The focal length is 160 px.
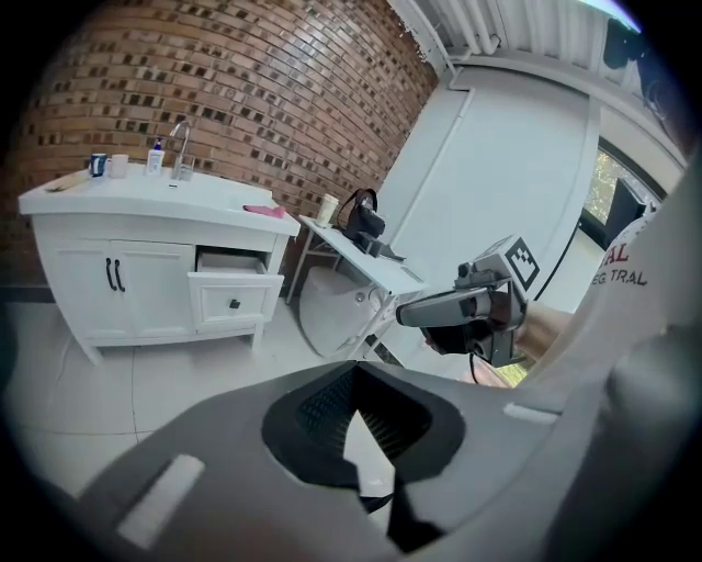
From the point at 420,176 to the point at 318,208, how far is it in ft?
3.576

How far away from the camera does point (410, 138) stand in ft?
5.261

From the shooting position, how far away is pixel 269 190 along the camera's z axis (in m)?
1.075

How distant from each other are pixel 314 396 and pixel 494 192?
5.743 feet

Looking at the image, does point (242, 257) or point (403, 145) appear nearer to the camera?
point (242, 257)

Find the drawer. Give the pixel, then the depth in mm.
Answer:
(233,295), 659 mm

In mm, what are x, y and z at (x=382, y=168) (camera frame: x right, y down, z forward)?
(331, -1226, 1661)

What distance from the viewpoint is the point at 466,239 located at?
1.183 metres

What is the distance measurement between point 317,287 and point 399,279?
1.724 ft

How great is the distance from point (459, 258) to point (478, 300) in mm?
1285

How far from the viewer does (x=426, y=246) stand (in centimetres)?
137.6

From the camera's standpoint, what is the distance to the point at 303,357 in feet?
3.316

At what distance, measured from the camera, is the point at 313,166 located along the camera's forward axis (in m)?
1.189

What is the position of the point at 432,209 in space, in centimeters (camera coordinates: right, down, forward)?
(73.2, -62.4, 137.3)

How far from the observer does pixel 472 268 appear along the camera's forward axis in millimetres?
205

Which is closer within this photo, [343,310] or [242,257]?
[242,257]

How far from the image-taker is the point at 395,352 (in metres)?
1.385

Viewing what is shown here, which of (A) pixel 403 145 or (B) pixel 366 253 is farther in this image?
(A) pixel 403 145
